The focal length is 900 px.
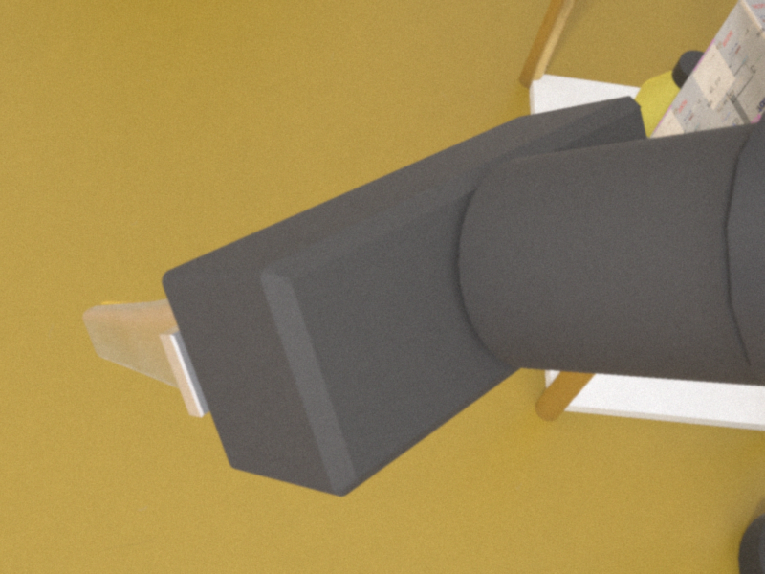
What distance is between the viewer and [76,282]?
62.8 centimetres

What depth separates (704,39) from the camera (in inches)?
33.54

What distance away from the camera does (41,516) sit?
1.798ft

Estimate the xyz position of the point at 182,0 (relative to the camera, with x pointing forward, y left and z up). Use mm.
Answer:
(773, 171, 245)

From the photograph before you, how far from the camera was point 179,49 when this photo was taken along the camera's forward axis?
0.746m

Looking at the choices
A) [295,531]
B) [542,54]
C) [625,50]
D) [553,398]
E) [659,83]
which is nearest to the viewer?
[295,531]

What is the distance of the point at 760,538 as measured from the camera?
581 mm

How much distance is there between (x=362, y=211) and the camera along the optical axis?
18.5 centimetres

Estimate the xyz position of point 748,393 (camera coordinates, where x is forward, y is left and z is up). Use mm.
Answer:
(657, -266, -78)

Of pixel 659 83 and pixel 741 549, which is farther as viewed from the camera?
pixel 659 83

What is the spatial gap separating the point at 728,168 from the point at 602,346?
4.0 cm

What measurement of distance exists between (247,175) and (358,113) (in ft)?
0.368

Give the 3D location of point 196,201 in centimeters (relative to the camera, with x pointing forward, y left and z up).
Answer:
(67.6, 13.9, 6.4)

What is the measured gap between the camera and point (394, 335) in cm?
17.6

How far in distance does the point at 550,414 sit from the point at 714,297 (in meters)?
0.491

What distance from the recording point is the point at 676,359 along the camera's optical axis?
0.514ft

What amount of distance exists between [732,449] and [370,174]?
0.337 metres

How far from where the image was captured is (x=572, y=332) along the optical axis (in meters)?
0.168

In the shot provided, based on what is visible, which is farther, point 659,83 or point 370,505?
point 659,83

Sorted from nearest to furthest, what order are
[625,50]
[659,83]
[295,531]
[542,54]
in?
[295,531] < [659,83] < [542,54] < [625,50]

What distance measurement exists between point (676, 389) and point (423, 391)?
51.3 centimetres

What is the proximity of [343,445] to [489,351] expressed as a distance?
43 mm

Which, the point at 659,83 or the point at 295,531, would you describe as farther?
the point at 659,83
